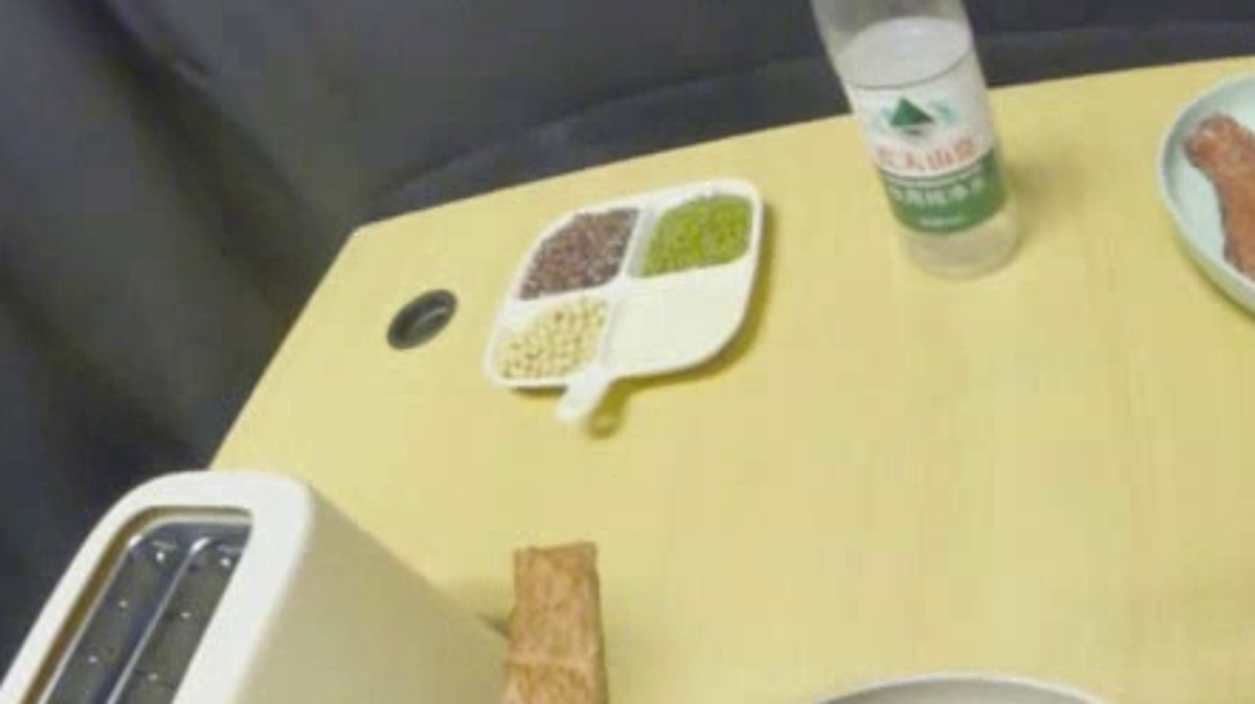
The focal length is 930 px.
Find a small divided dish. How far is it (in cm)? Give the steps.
Position in the image: (597, 325)
Opposite edges: (483, 362), (761, 226)
Span in the image = sqrt((761 - 483)**2 + (362 - 226)**2) = 309 px
Real span ~ 17.9 cm
Distance from the camera = focal length * real span / span in the image = 930 * 17.9 / 309 = 53.9 cm
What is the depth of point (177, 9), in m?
0.663
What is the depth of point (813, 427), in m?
0.409
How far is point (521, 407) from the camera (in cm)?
51.0
